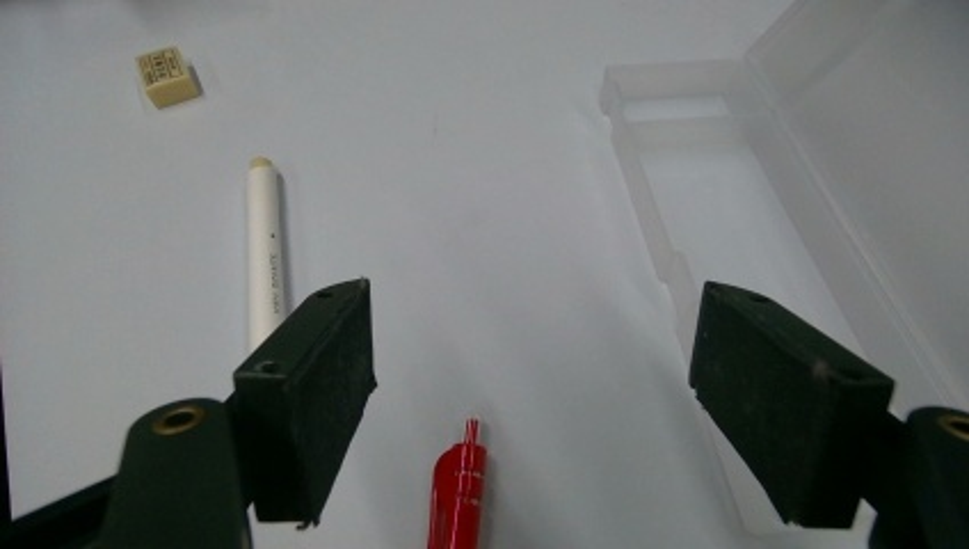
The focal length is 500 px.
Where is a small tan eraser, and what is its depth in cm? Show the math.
Location: (170, 85)
Edges: (145, 84), (188, 69)
Apparent size = √((188 - 145)² + (84 - 69)²) = 46 px
Actual size ≈ 2.3 cm
Distance = focal length × actual size / apparent size = 500 × 2.3 / 46 = 25.0 cm
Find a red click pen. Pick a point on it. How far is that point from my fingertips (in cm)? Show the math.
Where the fingertips would meet: at (523, 303), depth ≈ 11.2 cm
Red click pen: at (458, 470), depth ≈ 15.6 cm
Forward = object depth - fingertip depth = 15.6 - 11.2 = 4.4 cm
Right of the fingertips ≈ -1.7 cm
Down from the fingertips ≈ 5.5 cm
Distance = √(forward² + right² + down²) = √(4.4² + (-1.7)² + 5.5²) = 7.2 cm
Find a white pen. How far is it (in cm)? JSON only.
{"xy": [268, 277], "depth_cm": 19.5}
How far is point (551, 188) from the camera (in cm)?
23.2
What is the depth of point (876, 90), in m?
0.215
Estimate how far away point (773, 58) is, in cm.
26.4
